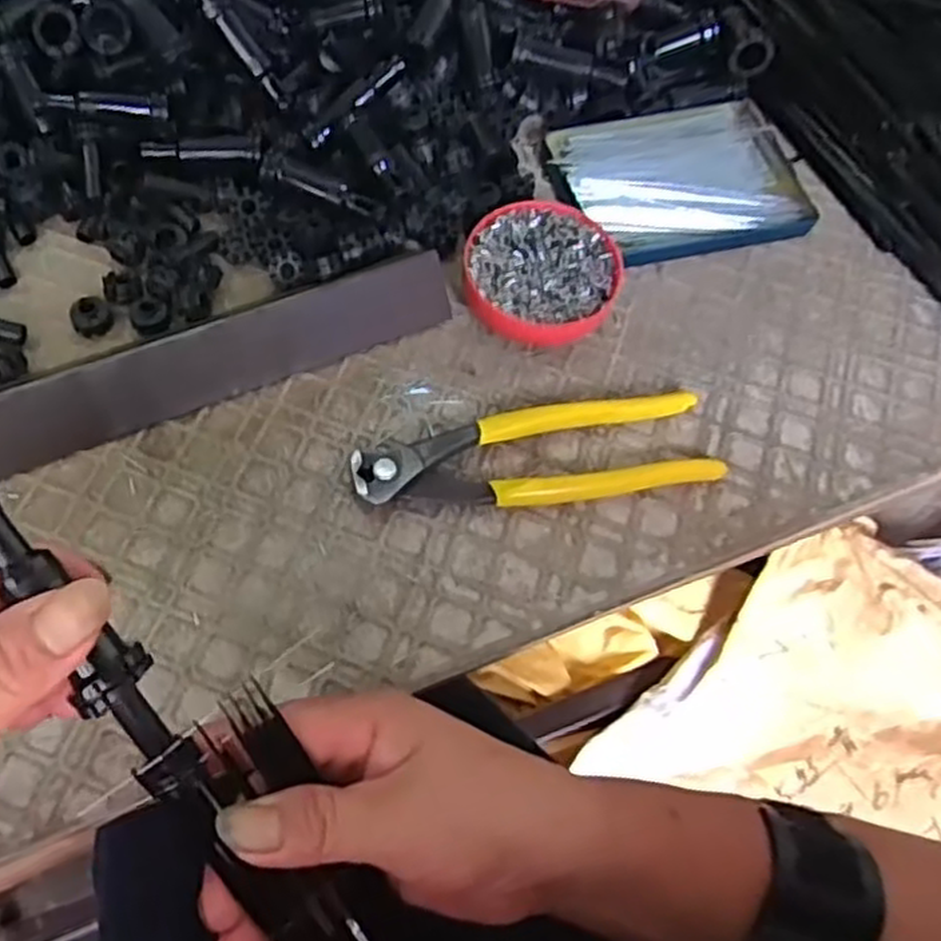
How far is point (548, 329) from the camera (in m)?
0.417
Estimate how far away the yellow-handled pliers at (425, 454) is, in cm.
38.7
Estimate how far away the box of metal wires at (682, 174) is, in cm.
47.6
